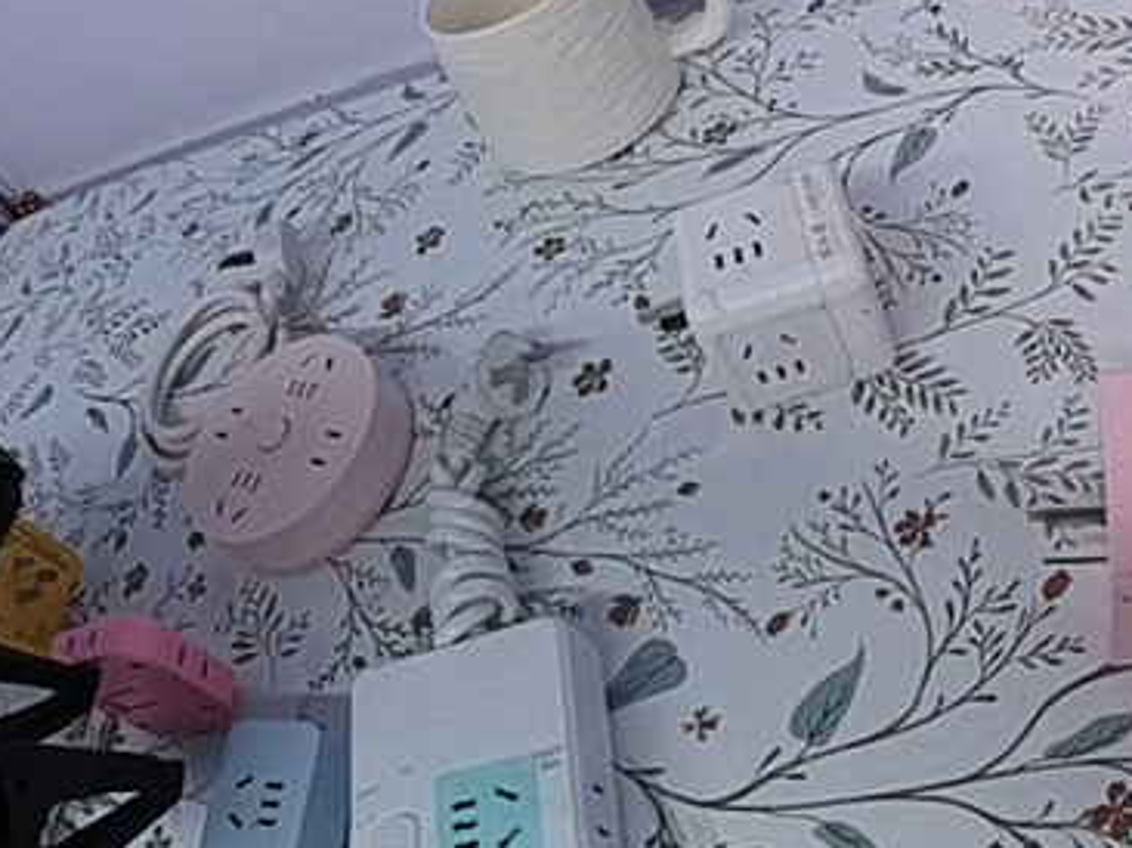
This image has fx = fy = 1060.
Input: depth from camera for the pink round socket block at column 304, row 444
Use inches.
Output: 16.2 inches
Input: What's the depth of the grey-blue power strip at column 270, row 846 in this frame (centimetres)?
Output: 32.0 centimetres
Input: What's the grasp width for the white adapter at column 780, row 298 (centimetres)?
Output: 5.7 centimetres
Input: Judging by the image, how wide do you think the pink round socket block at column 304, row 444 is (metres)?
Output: 0.095 metres
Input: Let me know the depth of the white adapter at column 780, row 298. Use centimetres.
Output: 30.6 centimetres
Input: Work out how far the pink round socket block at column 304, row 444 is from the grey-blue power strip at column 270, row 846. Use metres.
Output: 0.161 metres
